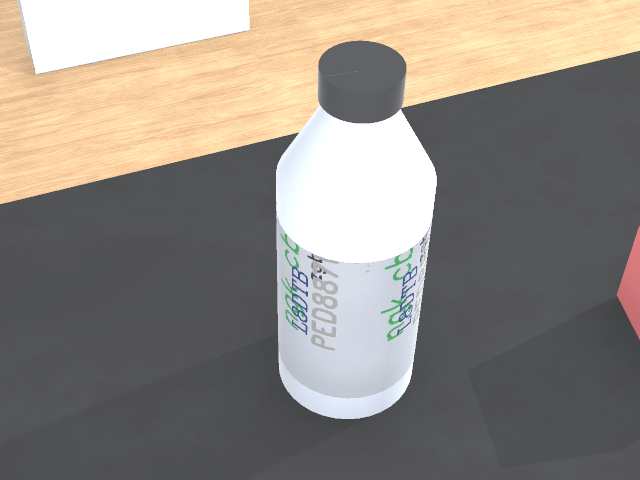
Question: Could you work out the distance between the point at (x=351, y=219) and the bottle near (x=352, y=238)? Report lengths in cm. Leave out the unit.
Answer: 0.8

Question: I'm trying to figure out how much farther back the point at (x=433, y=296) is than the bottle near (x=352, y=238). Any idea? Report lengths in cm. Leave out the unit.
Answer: 12.8

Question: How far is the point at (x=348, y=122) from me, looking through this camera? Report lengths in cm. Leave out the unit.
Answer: 35.3

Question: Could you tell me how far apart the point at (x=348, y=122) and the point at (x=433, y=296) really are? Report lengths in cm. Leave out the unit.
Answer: 16.4

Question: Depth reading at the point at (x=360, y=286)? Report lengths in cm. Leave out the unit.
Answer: 38.5

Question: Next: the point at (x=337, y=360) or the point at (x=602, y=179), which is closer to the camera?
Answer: point at (x=337, y=360)

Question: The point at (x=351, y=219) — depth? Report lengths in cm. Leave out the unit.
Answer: 36.3

